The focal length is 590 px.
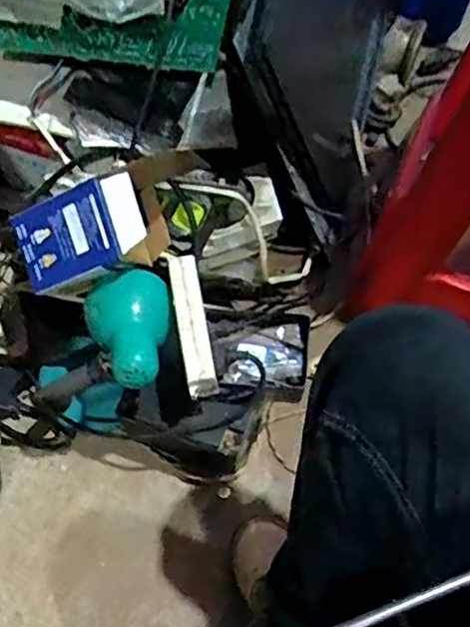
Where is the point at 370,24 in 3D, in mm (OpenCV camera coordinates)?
(154, -309, 807)

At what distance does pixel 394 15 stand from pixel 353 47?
52mm

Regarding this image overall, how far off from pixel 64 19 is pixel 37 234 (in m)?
0.203

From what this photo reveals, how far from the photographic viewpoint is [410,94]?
87.6cm

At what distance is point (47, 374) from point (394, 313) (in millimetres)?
503

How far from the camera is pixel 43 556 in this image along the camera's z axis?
0.707 metres

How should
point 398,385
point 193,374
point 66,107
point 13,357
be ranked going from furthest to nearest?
point 13,357
point 66,107
point 193,374
point 398,385

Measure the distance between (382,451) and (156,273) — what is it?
1.228ft

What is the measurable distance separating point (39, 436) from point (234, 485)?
0.879 feet

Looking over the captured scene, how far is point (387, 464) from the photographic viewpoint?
38.8cm

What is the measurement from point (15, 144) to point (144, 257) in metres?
0.279

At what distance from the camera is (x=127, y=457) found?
2.563 feet

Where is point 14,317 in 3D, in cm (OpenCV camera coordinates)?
(-30.3, 1.8, 81.9)

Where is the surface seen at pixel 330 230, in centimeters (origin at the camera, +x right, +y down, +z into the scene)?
(12.6, -9.4, 85.6)

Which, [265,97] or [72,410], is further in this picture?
[72,410]

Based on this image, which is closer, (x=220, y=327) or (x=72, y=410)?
(x=220, y=327)

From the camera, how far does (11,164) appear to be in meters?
0.867

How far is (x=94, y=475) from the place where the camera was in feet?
2.519

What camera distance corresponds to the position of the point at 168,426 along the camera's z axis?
27.25 inches

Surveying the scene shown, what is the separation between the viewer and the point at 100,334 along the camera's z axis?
66.0 cm

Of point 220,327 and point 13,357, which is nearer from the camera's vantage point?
point 220,327

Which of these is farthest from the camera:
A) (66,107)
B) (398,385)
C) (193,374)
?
(66,107)

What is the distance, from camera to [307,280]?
34.38 inches
